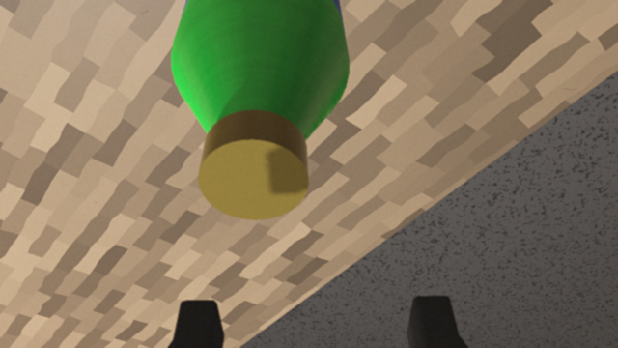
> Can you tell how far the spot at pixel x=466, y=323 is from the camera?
1.991 m
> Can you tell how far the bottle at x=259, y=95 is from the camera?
0.149 m
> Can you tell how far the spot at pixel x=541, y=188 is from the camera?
1.509 m
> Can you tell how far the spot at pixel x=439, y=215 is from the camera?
1.574 m
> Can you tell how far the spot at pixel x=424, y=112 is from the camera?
0.361 m
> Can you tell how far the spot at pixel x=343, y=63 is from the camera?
0.178 m
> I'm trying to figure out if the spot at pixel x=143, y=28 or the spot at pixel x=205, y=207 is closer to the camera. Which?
the spot at pixel x=143, y=28
